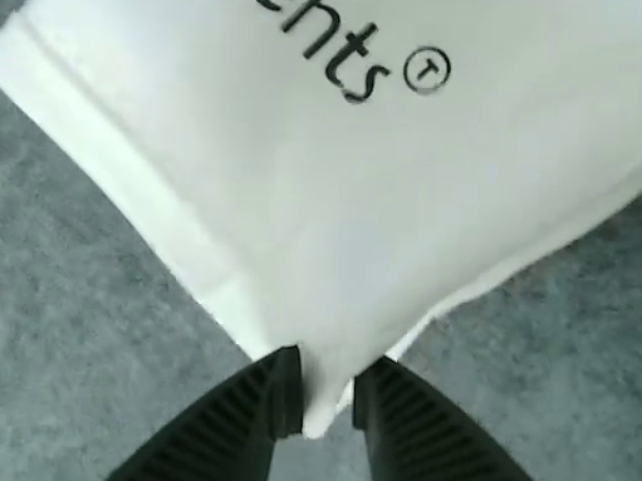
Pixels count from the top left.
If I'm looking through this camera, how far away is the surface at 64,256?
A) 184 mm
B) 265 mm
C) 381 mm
A)
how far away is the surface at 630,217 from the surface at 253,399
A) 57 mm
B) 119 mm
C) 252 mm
B)
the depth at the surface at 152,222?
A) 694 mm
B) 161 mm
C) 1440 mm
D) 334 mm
B)
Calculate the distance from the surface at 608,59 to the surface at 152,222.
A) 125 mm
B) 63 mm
A)
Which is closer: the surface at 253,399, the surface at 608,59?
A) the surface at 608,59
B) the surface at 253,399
B)
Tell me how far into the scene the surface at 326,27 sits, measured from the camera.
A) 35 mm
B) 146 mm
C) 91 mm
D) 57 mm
B)
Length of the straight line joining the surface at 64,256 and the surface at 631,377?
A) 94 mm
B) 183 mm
B)
